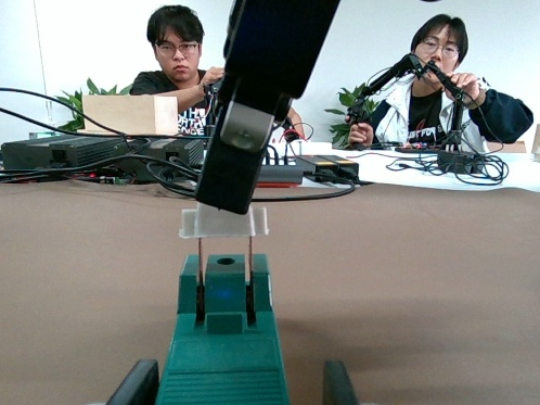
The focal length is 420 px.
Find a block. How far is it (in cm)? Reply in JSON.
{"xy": [220, 378], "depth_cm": 14.3}
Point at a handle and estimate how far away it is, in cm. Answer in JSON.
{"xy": [223, 223], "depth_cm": 17.5}
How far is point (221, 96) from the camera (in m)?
0.153
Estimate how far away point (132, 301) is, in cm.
26.8
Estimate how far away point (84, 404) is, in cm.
17.5
